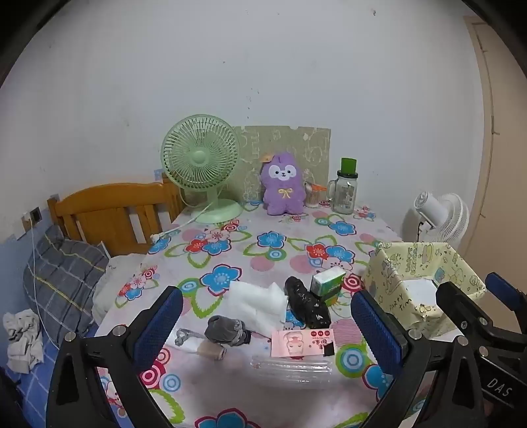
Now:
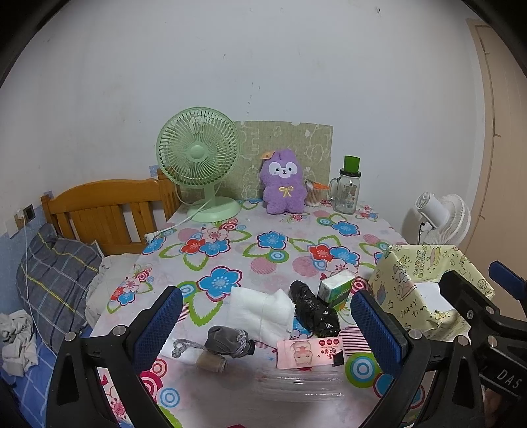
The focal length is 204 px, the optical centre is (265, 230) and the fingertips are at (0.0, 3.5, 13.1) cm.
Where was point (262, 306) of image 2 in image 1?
[258, 299]
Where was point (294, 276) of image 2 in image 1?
[291, 273]
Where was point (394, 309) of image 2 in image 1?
[384, 304]
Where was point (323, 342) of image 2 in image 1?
[314, 333]
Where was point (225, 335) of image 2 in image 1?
[223, 324]
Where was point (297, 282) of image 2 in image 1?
[292, 278]
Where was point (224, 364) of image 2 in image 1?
[222, 352]
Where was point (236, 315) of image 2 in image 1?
[234, 307]
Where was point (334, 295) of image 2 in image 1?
[325, 289]
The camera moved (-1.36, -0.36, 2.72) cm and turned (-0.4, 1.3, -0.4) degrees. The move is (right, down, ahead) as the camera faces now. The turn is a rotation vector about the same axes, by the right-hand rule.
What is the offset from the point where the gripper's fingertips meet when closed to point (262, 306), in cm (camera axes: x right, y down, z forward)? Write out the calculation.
Same point in image 1: (258, 299)
Lens distortion: small
With the camera's turn undone = (258, 299) rotated by (0.4, -1.3, 0.4) degrees = (253, 297)
Parallax in x = 253 - 262 = -9 px, too small to triangulate
Depth by eye ≈ 24.5 cm
Right of the camera ≈ -0.4 cm
Down from the camera ≈ 9.7 cm
Offset = (right, down, depth) - fingertips = (-0.4, 9.7, 24.5) - (0.0, 3.5, 13.1) = (-0.4, 6.2, 11.4) cm
Between the fingers? no
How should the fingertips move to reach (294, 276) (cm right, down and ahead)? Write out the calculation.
Same point in image 1: (291, 273)
Lens distortion: small
With the camera's turn undone = (291, 273) rotated by (0.4, -1.3, 0.4) degrees = (286, 272)
Parallax in x = 286 - 294 = -8 px, too small to triangulate
Depth by eye ≈ 38.0 cm
Right of the camera ≈ 5.5 cm
Down from the camera ≈ 8.9 cm
Offset = (right, down, depth) - fingertips = (5.5, 8.9, 38.0) - (0.0, 3.5, 13.1) = (5.5, 5.4, 24.9) cm
Between the fingers? no
